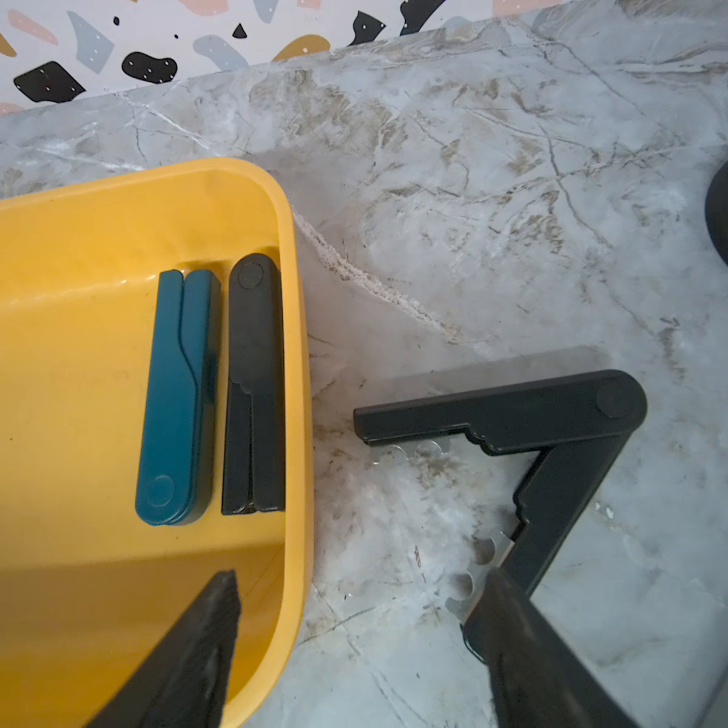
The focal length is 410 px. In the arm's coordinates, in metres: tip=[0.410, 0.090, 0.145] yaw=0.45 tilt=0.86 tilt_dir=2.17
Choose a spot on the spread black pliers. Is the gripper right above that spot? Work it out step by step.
Spread black pliers: at (542, 435)
Going straight down, the gripper lands at: (404, 563)
Gap right in the image ~ 0.071 m
Gap up in the image ~ 0.055 m
Image right, in the arm's axes = (cos(yaw), sin(yaw)) = (cos(0.45), sin(0.45)) = (0.900, 0.435)
Image up, in the arm's axes = (-sin(yaw), cos(yaw)) = (-0.435, 0.900)
Move = gap right * image right + gap up * image up = 0.071 * (0.900, 0.435) + 0.055 * (-0.435, 0.900) = (0.040, 0.080) m
New position = tip + move = (0.410, 0.090) + (0.040, 0.080) = (0.450, 0.170) m
Distance to move = sqrt(0.040**2 + 0.080**2) = 0.089 m
Lined up (within 0.02 m)? 0.089 >= 0.02, so no
